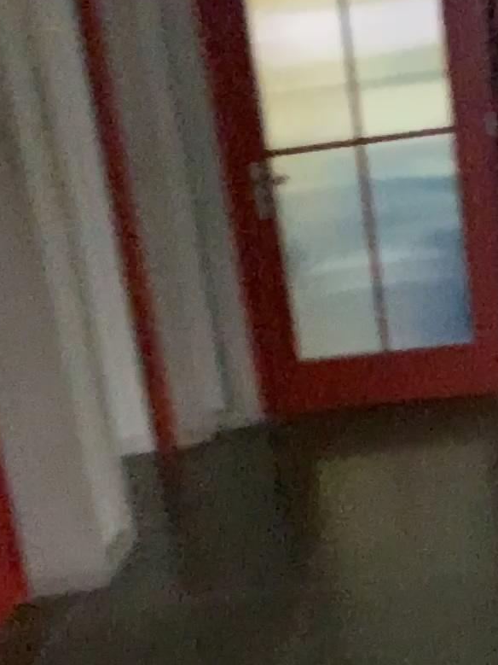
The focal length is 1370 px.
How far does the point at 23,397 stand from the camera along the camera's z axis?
13.2 feet

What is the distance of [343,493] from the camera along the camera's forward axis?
4.60 meters

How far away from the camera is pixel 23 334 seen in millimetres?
4006

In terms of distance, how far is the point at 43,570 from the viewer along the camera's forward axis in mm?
4104

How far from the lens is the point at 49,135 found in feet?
14.3
